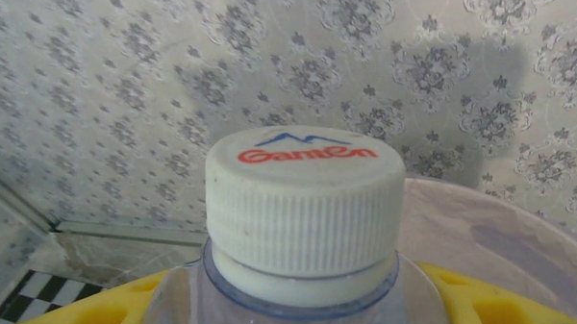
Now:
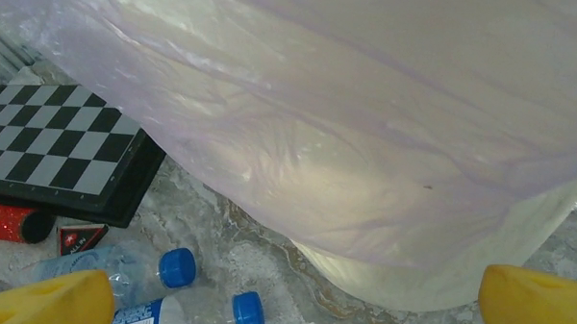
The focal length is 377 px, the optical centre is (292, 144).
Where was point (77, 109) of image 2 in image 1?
hidden
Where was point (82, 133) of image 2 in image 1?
out of view
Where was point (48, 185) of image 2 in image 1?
out of view
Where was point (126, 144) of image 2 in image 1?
out of view
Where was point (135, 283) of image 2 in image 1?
out of view
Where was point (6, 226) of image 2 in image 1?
out of view
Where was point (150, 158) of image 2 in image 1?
out of view
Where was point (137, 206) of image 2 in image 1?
out of view
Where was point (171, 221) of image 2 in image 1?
out of view
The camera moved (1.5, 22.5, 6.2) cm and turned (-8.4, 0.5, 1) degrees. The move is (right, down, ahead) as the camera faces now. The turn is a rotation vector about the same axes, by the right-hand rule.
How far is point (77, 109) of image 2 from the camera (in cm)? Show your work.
In image 1: hidden, so can't triangulate
Depth by eye ≈ 50.2 cm
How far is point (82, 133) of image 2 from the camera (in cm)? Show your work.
In image 1: out of view, so can't triangulate
Depth by eye ≈ 46.7 cm
